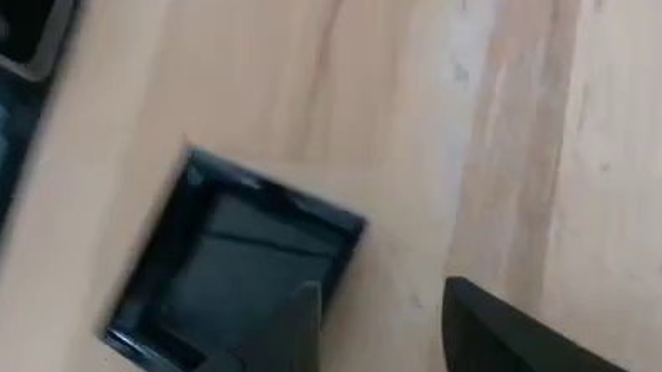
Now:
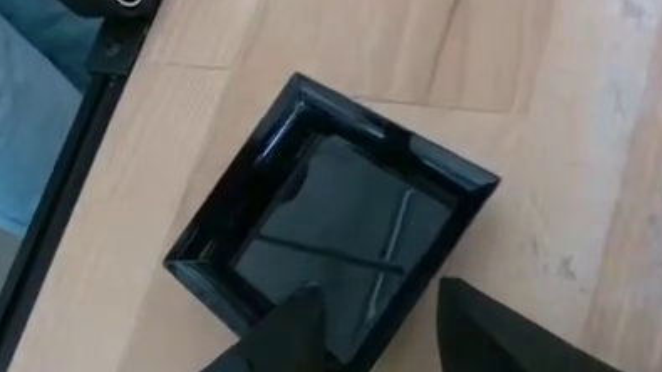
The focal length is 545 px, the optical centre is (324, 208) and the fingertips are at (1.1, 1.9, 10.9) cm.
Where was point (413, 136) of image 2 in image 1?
[295, 190]
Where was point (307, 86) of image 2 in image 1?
[201, 156]
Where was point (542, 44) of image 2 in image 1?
[391, 106]
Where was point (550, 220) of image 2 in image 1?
[402, 259]
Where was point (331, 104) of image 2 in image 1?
[224, 171]
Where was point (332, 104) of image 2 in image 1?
[226, 171]
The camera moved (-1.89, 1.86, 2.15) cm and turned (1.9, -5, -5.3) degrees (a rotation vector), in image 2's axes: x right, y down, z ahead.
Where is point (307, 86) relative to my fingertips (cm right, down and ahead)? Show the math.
Match in image 1: (201, 156)
Lens distortion: small
With the camera's turn undone = (201, 156) rotated by (-1.9, 5, 5.3) degrees = (255, 166)
Disparity in y = 166 - 86 = 80 px
Pixels from centre = 166 - 208 = -42 px
Depth = (focal length * move down - pixels from centre * move ahead) / disparity = (545 * 1.86 - (-42) * 2.15) / 80 = (1013.7 - (-90.3)) / 80 = 1104 / 80 = 13.8 cm
Right of the camera = (x - centre x) * depth / focal length = (307 - 324) * 13.8 / 545 = -0.4 cm
Down from the camera = (y - centre y) * depth / focal length = (86 - 208) * 13.8 / 545 = -3.1 cm
Offset = (right, down, depth) - fingertips = (-0.4, -3.1, 13.8) - (1.1, 1.9, 10.9) = (-1.5, -5.0, 2.9) cm
Would closing now pinch that exact spot? no
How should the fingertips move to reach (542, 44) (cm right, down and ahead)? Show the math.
Match in image 1: (391, 106)
Lens distortion: small
With the camera's turn undone = (391, 106) rotated by (-1.9, 5, 5.3) degrees = (448, 132)
Disparity in x = 448 - 542 = -94 px
Pixels from centre = 448 - 324 = 124 px
Depth = (focal length * move right - pixels from centre * move ahead) / disparity = (545 * (-1.89) - 124 * 2.15) / (-94) = (-1030.05 - 266.6) / (-94) = -1296.65 / (-94) = 13.8 cm
Right of the camera = (x - centre x) * depth / focal length = (542 - 324) * 13.8 / 545 = 5.5 cm
Down from the camera = (y - centre y) * depth / focal length = (44 - 208) * 13.8 / 545 = -4.2 cm
Offset = (right, down, depth) - fingertips = (5.5, -4.2, 13.8) - (1.1, 1.9, 10.9) = (4.4, -6.1, 2.9) cm
Would closing now pinch that exact spot? no
